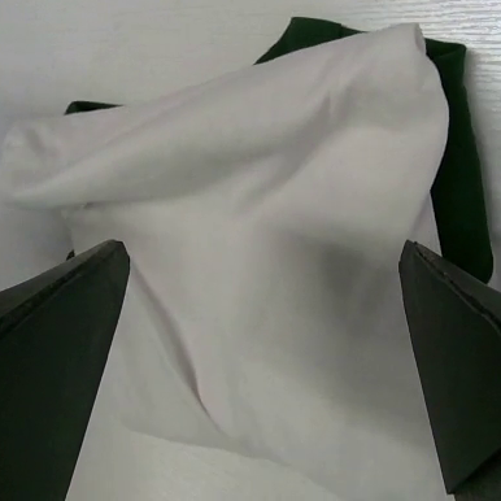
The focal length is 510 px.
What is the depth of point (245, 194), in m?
0.250
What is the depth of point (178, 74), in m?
0.307
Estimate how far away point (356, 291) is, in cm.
22.7
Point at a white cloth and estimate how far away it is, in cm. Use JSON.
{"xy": [262, 192], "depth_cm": 24.5}
